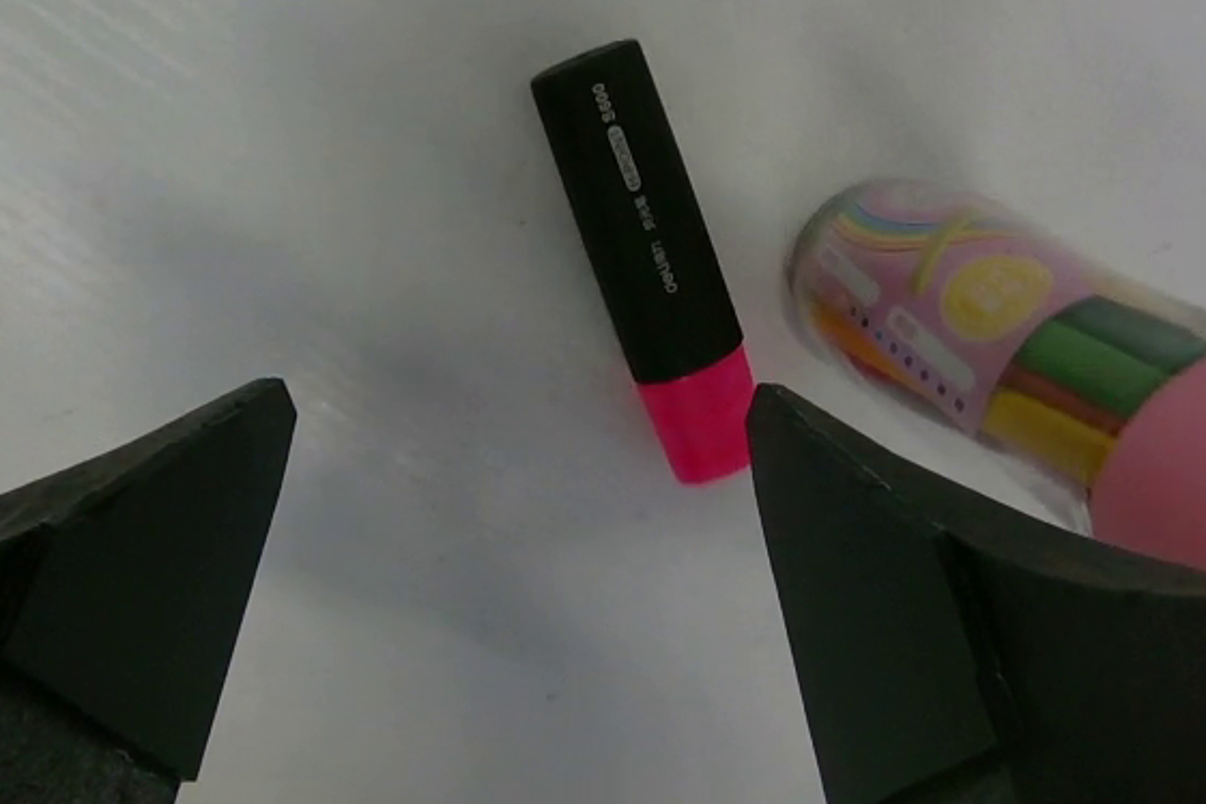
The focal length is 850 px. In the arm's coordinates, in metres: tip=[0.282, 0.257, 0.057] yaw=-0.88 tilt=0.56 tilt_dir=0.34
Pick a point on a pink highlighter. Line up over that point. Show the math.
Pink highlighter: at (626, 181)
Spot straight below the gripper: (481, 311)
Gap right in the picture ≈ 0.029 m
Gap up in the picture ≈ 0.030 m
Picture right, in the arm's axes = (cos(yaw), sin(yaw)) = (cos(-0.88), sin(-0.88)) = (0.637, -0.771)
Picture up, in the arm's axes = (-sin(yaw), cos(yaw)) = (0.771, 0.637)
Move = gap right × picture right + gap up × picture up = 0.029 × (0.637, -0.771) + 0.030 × (0.771, 0.637) = (0.042, -0.003) m
Target = tip + move = (0.282, 0.257) + (0.042, -0.003) = (0.324, 0.254) m
Length of the move = √(0.042² + (-0.003)²) = 0.042 m
Lined up before the move (within 0.02 m)? 0.042 ≥ 0.02, so no
